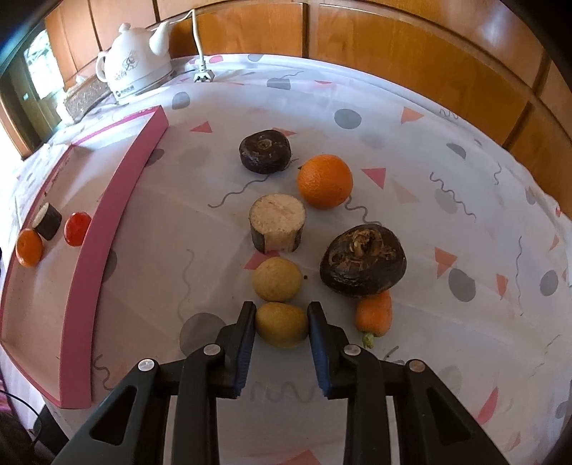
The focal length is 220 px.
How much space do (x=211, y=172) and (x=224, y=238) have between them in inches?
2.65

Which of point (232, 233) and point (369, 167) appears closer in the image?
point (232, 233)

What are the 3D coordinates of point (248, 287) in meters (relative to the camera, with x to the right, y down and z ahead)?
(-0.019, 0.022, 0.128)

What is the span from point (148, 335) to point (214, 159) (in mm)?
151

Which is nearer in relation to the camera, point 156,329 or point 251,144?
point 156,329

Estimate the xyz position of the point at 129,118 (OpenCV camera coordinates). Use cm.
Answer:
(-19.0, -16.4, 19.0)

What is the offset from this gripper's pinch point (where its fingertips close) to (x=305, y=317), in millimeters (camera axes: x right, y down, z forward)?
(11, -3, -23)

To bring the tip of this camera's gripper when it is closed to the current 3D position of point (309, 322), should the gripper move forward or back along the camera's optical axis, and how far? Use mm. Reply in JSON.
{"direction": "back", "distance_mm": 24}

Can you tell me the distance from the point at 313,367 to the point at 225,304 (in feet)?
0.20

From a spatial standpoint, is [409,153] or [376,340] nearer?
[376,340]

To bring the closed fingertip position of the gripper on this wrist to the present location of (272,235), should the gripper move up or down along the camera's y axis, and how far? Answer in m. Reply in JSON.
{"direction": "up", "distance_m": 0.045}

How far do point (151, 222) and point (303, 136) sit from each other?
6.28 inches

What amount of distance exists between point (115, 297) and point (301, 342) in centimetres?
12.8

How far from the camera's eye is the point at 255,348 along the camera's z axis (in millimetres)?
112

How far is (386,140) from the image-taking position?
195mm

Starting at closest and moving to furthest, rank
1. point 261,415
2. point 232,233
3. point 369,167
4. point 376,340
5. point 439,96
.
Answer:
point 261,415 < point 376,340 < point 232,233 < point 369,167 < point 439,96

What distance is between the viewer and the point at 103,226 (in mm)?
122

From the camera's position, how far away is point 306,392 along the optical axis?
10.1cm

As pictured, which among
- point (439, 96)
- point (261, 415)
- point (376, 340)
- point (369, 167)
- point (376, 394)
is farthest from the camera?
point (439, 96)

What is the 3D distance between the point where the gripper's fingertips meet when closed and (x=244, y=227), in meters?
0.06

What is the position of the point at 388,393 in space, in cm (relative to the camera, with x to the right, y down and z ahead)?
(4.0, 5.3, 6.2)

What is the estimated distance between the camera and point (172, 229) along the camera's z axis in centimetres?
14.5

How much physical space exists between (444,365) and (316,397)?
0.296 feet

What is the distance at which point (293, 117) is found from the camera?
21.1 cm

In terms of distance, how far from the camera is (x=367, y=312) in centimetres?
10.8

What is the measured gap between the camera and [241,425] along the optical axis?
3.53 inches

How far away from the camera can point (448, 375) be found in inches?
3.85
